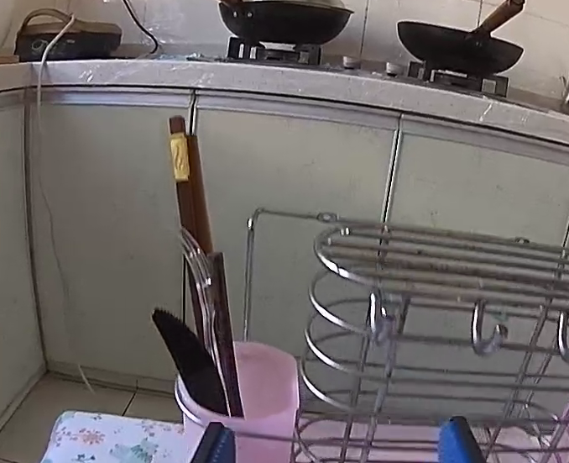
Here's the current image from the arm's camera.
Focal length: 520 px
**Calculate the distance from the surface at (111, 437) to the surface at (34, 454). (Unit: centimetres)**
73.1

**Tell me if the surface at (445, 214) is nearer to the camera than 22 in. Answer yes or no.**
No

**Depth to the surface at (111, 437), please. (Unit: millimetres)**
396

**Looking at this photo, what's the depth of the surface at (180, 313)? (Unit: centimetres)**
110.9

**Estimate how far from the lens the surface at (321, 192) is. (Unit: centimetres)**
100.1

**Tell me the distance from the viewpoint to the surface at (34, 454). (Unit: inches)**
37.0

